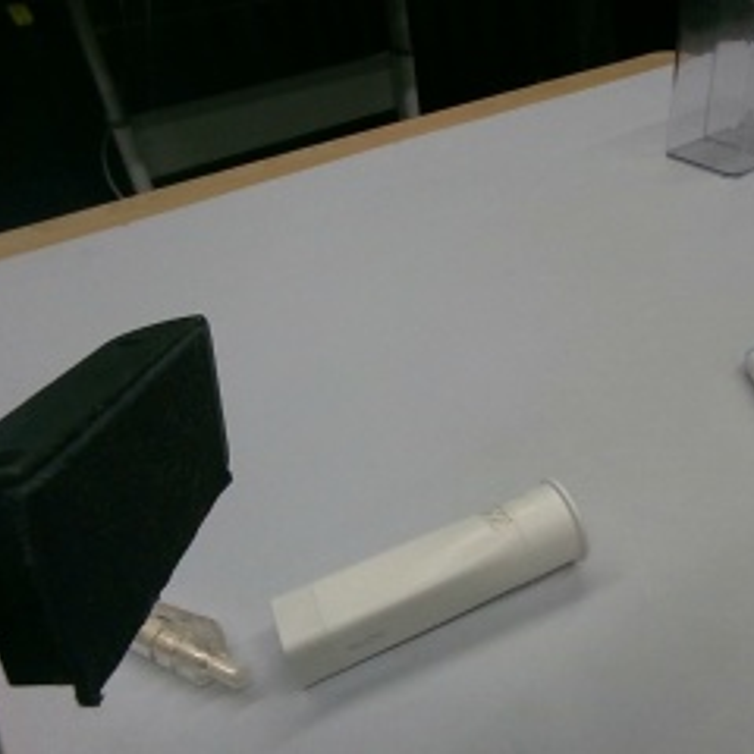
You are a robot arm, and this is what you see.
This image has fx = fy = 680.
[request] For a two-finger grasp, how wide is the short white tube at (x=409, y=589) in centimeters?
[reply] Roughly 2.2 cm
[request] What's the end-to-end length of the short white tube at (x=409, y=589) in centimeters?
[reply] Roughly 8.6 cm
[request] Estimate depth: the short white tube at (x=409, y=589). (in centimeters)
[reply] Roughly 18.5 cm
